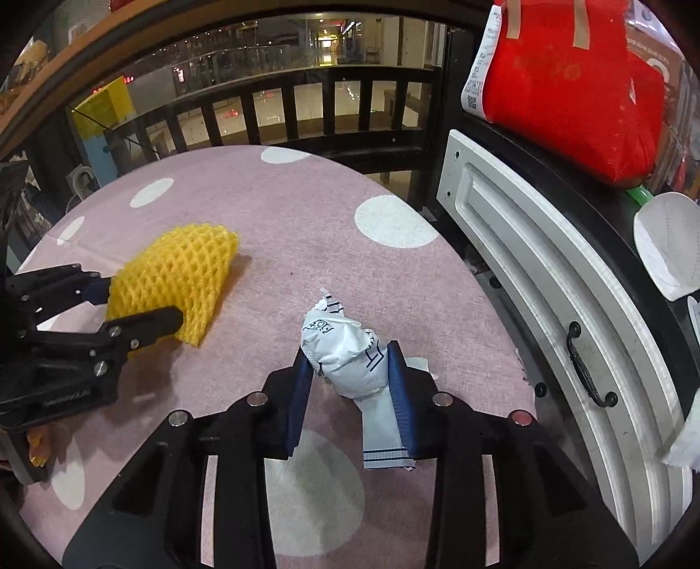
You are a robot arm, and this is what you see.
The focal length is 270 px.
(1) What's the camera depth reading for the point at (x=180, y=104) (cm)? Digits only.
Solution: 62.5
(2) When you look at this picture and think about how far things are from the camera, which would you say is nearer, the point at (x=323, y=67) or the point at (x=316, y=328)?
Solution: point at (x=316, y=328)
(3) What depth would a depth sensor at the camera report for the point at (x=460, y=69) (cm)? Digits only.
Solution: 62.7
(4) Would you say the point at (x=540, y=181) sits under 20 cm away from the camera? True or false?
Solution: false
